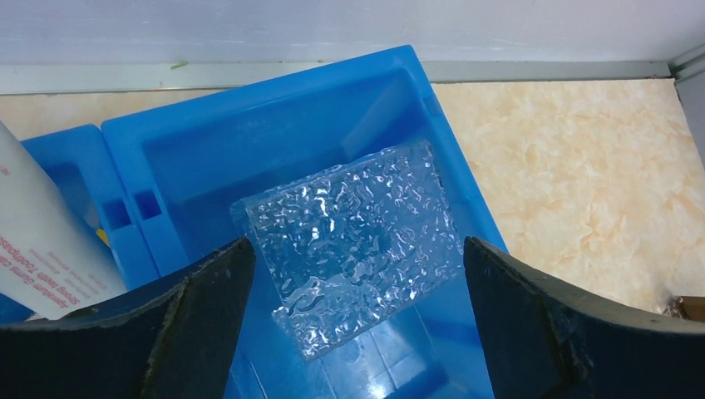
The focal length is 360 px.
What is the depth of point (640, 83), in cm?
44.2
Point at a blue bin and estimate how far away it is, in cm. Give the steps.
Pixel: (69, 151)
Opposite edges: (57, 132), (154, 264)
Span in the image = √((154 - 57)² + (264 - 132)²) = 164 px
Actual span ≈ 6.1 cm
Distance from the camera = focal length × actual span / span in the image = 360 × 6.1 / 164 = 13.4 cm
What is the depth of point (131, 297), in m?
0.086
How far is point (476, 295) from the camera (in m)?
0.133
